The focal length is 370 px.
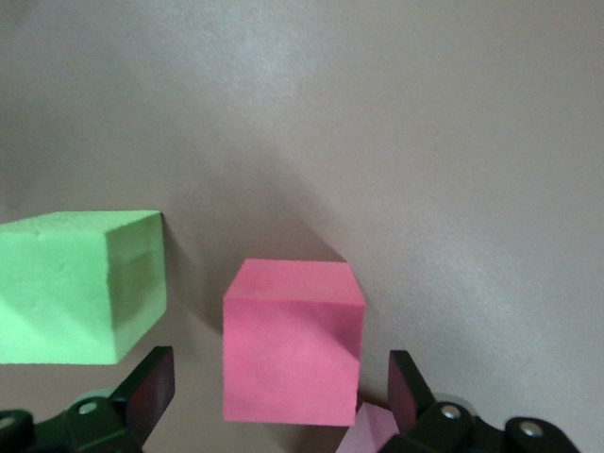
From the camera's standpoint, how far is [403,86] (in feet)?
0.633

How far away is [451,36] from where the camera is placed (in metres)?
0.188

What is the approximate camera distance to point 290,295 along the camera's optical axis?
0.515 feet

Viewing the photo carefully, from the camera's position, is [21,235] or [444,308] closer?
[21,235]

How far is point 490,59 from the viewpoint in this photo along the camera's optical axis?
19.0 cm

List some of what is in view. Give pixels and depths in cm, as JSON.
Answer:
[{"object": "red-pink block", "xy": [292, 342], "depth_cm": 15.5}, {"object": "green block", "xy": [80, 287], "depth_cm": 15.2}]

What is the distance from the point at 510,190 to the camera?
202mm

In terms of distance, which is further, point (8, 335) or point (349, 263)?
point (349, 263)

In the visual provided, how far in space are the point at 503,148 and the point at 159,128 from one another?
0.188 metres

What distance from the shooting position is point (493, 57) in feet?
0.622

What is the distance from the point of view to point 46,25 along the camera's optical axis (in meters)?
0.190

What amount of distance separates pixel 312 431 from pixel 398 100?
0.680ft

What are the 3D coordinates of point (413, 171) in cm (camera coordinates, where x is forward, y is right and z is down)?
(20.1, 6.0, -3.3)

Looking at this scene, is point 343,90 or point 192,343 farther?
point 192,343

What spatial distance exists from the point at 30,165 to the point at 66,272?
9.3cm

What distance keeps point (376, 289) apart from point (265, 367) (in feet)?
0.280

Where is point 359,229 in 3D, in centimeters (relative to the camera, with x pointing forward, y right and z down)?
(20.8, 3.1, 0.0)

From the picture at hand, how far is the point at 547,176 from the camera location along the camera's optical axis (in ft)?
0.658
